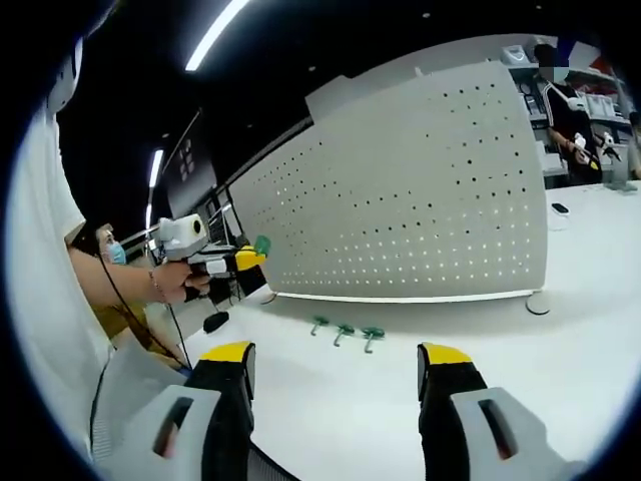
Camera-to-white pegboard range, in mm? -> 283mm
